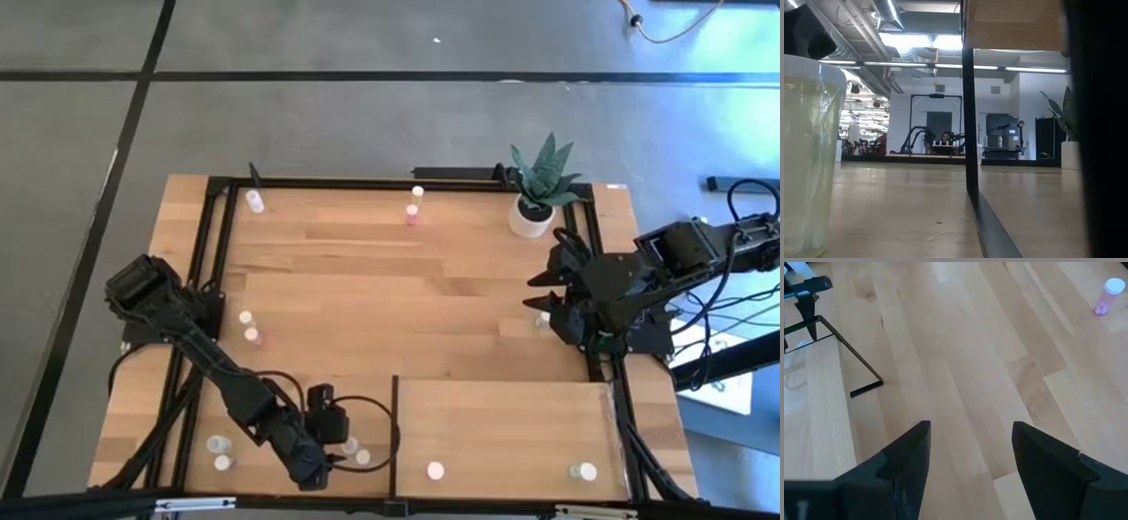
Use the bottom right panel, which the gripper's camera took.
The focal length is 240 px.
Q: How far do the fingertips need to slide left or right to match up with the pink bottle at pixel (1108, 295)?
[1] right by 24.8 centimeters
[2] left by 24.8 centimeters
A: [1] right by 24.8 centimeters
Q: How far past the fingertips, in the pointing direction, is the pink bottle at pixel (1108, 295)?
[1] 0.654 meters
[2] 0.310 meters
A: [2] 0.310 meters
